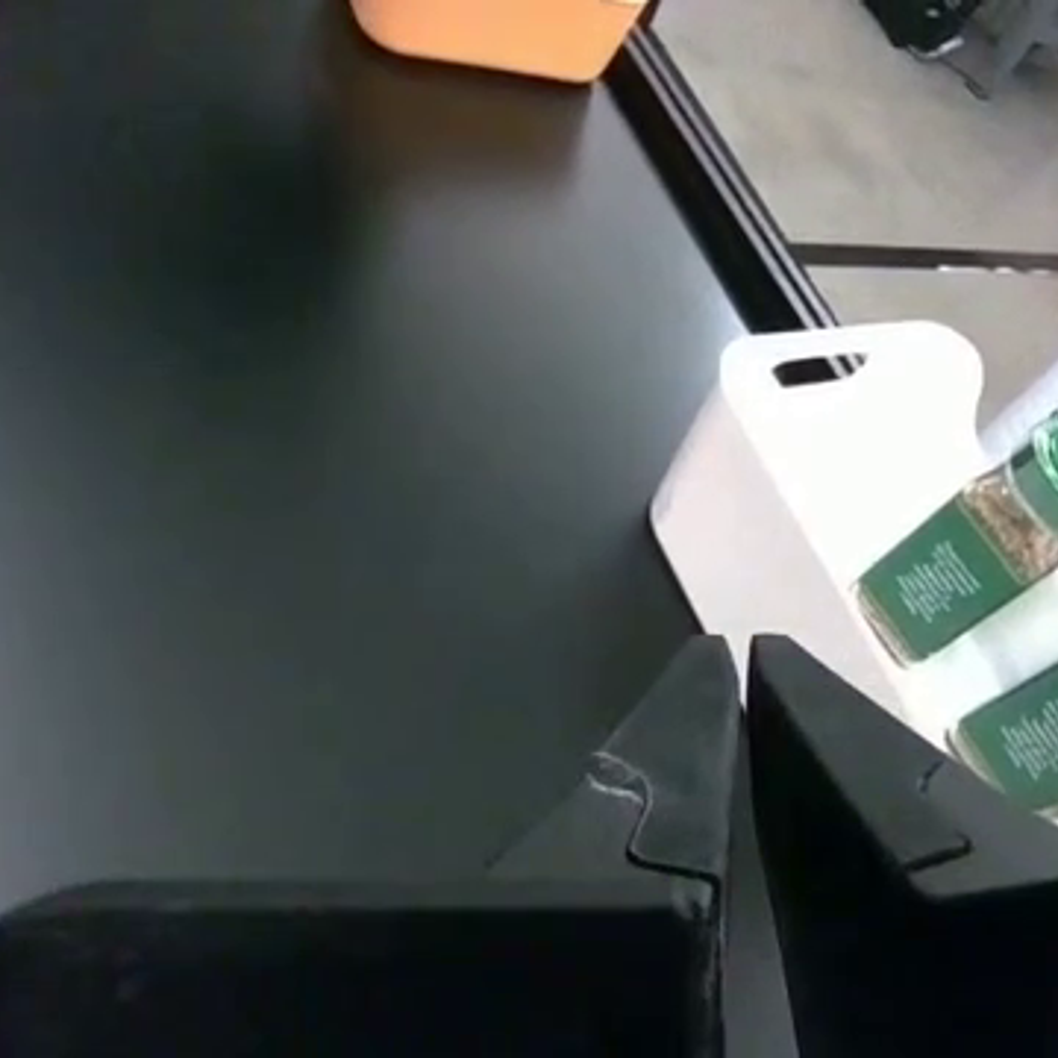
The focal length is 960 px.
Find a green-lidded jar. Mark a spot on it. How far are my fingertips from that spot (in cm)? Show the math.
Where the fingertips would meet: at (757, 686), depth ~ 10.9 cm
Green-lidded jar: at (1053, 501), depth ~ 31.6 cm
Ahead = object depth - fingertip depth = 31.6 - 10.9 = 20.7 cm
Right of the fingertips ~ 11.8 cm
Down from the fingertips ~ -2.6 cm
Distance = sqrt(ahead**2 + right**2 + down**2) = sqrt(20.7**2 + 11.8**2 + (-2.6)**2) = 24.0 cm
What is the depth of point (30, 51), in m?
0.382
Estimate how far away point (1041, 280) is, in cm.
254.5
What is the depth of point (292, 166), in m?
0.409
